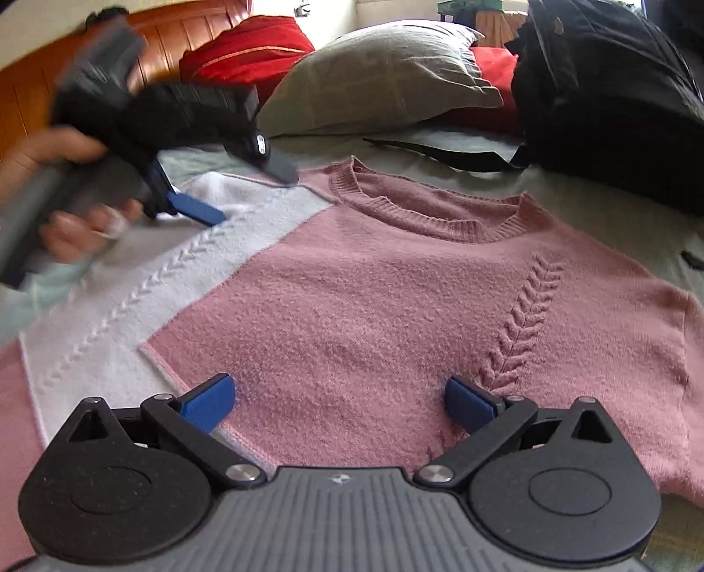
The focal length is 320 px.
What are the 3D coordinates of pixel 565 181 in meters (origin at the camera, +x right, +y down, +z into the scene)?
(0.271, -0.147, 0.310)

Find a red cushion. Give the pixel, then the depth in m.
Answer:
(246,47), 0.777 m

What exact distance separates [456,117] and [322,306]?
44.1 cm

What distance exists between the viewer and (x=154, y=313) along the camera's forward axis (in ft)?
0.64

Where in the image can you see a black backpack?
(607, 100)

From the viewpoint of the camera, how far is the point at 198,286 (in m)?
0.21

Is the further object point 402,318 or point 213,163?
point 213,163

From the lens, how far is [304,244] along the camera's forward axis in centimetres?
23.3

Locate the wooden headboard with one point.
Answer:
[176,30]

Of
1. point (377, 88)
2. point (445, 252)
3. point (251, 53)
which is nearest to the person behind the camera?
point (445, 252)

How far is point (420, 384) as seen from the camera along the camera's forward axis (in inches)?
5.57

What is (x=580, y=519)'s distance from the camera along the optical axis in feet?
0.12

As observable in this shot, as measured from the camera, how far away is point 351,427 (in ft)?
0.43

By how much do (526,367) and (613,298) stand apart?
0.10 meters

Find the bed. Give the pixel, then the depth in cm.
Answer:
[615,219], 24.2 cm

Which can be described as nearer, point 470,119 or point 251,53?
point 470,119

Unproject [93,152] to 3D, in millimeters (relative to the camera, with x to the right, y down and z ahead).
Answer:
(-144, -86, 135)

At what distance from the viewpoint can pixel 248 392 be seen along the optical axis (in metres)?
0.15

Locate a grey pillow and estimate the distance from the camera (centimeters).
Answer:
(379, 75), 41.8 centimeters

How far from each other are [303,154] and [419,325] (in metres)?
0.36

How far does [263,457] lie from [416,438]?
64 mm

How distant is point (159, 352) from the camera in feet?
0.56
